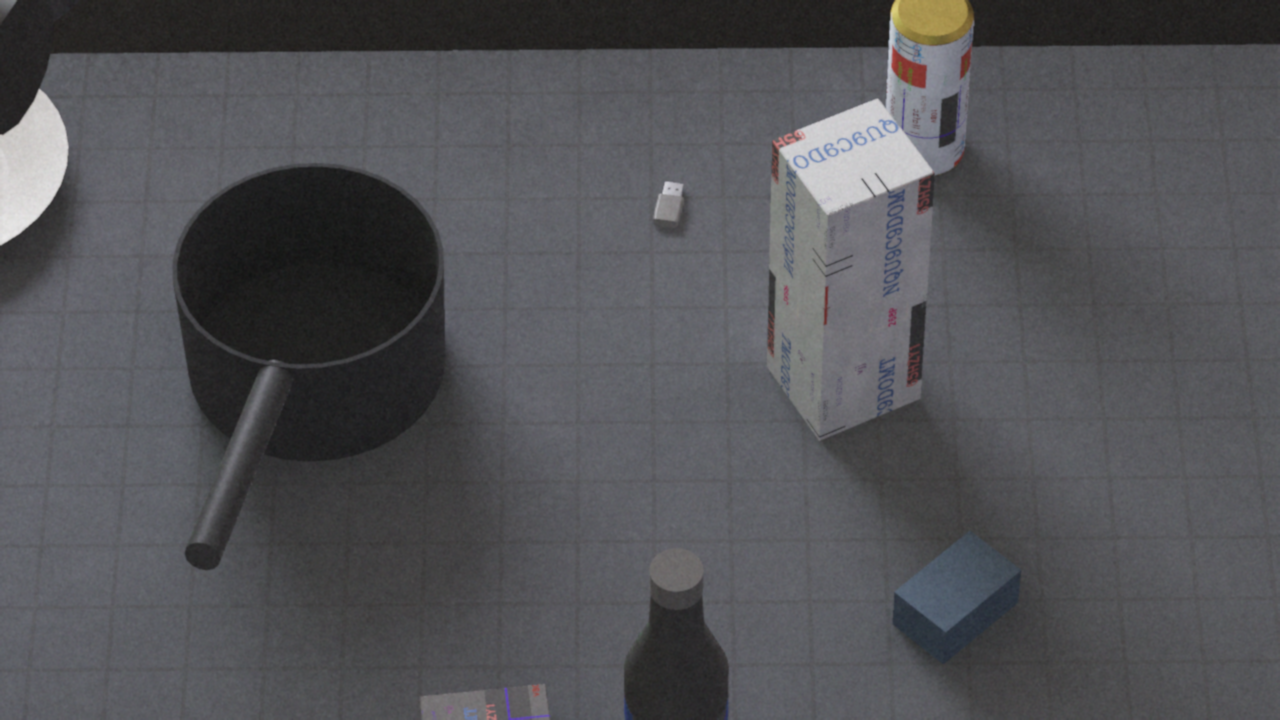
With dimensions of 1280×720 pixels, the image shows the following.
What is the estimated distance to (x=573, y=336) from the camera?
302.0cm

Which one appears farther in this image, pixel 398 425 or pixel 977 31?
pixel 977 31

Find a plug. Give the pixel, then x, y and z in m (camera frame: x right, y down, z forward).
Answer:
(669, 206), at (0.019, -0.101, 3.081)

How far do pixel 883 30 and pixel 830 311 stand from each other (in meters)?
0.706

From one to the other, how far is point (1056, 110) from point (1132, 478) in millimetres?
315

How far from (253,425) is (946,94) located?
0.523 metres

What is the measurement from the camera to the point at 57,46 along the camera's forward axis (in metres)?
3.545

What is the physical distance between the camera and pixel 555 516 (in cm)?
292.6

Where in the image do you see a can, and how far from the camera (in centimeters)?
(931, 76), 302.7 centimeters

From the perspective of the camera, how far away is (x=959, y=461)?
295.2 centimetres

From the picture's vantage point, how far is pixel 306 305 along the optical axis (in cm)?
303.2

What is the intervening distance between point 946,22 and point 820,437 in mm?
282

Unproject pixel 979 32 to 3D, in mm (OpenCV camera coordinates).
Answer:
(256, -247, 3539)

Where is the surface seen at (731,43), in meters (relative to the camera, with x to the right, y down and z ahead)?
(0.069, -0.239, 3.547)

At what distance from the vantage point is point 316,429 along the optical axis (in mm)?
2930

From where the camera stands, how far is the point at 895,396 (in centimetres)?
296.9

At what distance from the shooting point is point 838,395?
9.637ft

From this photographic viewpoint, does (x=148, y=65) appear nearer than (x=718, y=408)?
No

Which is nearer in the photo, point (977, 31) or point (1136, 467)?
point (1136, 467)
